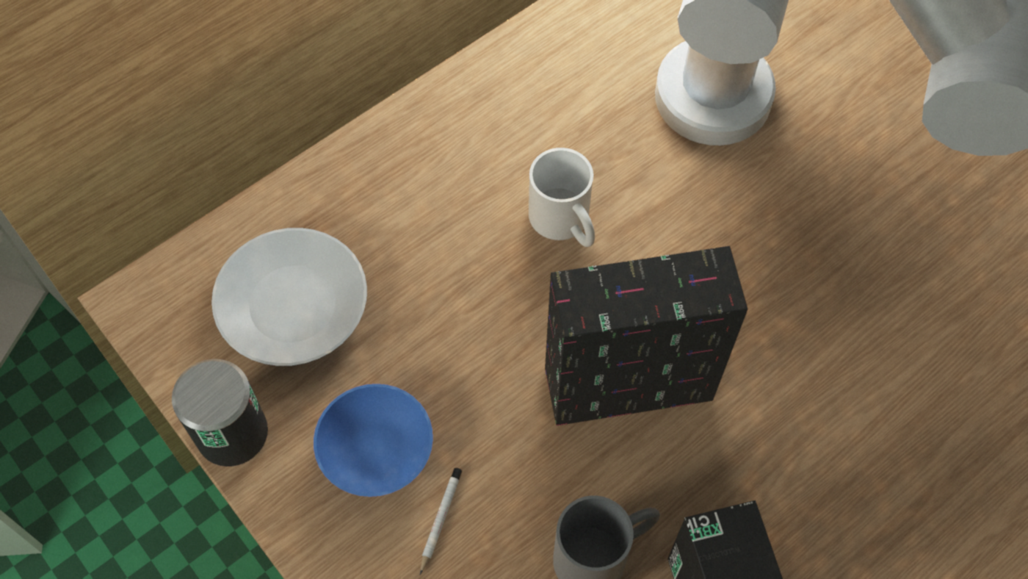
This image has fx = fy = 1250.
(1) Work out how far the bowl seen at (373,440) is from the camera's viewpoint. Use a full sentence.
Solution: Looking through the camera, the bowl seen at (373,440) is about 1.28 metres away.
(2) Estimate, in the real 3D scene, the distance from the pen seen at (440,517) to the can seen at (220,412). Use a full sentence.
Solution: In the real scene, the pen seen at (440,517) and the can seen at (220,412) are separated by 0.24 metres, point to point.
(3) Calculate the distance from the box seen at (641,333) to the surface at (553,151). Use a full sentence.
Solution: In the real scene, the box seen at (641,333) and the surface at (553,151) are separated by 0.31 metres, point to point.
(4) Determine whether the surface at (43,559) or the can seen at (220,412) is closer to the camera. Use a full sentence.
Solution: Between the surface at (43,559) and the can seen at (220,412), the one more in the foreground is the can seen at (220,412).
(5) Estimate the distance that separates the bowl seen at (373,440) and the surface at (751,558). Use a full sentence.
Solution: The actual distance between the bowl seen at (373,440) and the surface at (751,558) is close to 0.41 metres.
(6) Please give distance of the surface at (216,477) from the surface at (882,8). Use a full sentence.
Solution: The surface at (882,8) lies at a distance from the surface at (216,477) of about 0.97 metres.
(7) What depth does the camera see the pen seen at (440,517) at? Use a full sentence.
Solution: The distance from the camera to the pen seen at (440,517) is 1.24 metres.
